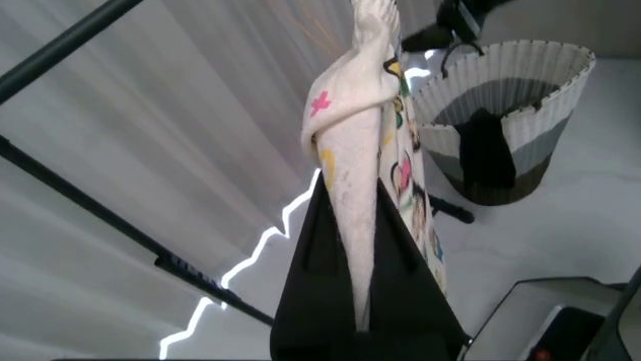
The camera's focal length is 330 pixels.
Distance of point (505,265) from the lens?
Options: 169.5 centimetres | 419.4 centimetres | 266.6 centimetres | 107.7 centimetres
107.7 centimetres
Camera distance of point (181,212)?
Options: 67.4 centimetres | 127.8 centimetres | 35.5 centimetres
127.8 centimetres
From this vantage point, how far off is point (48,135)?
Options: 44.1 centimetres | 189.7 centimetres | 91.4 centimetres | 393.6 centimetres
91.4 centimetres
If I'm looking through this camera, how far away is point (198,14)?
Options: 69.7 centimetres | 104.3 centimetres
104.3 centimetres
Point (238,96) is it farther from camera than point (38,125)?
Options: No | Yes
Yes
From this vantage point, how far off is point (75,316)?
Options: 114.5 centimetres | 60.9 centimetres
114.5 centimetres
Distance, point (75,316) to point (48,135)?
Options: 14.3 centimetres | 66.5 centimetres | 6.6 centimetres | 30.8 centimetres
66.5 centimetres
